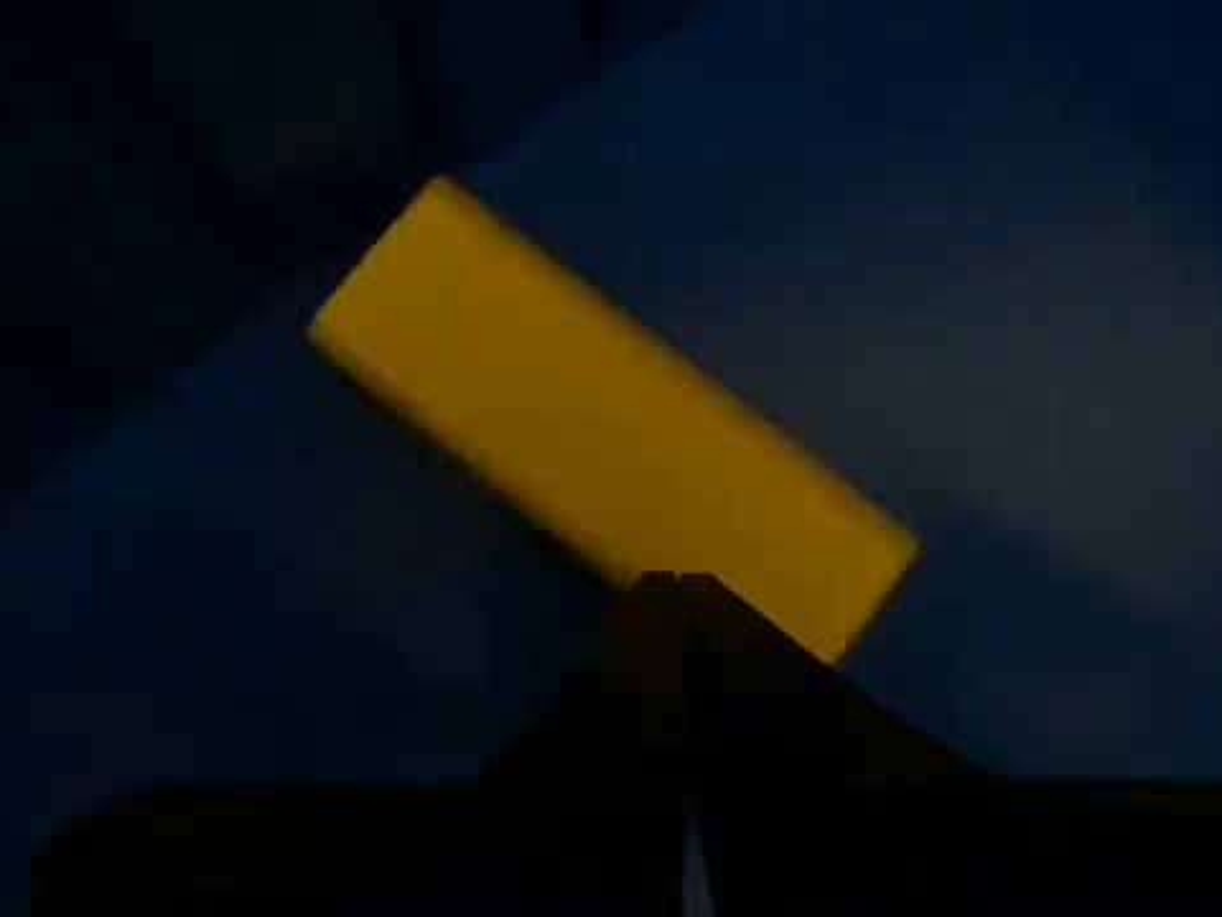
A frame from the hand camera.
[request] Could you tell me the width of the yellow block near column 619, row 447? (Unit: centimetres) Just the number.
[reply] 2.9
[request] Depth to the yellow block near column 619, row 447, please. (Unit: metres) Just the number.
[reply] 0.112
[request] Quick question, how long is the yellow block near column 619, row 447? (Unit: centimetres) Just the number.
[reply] 8.4
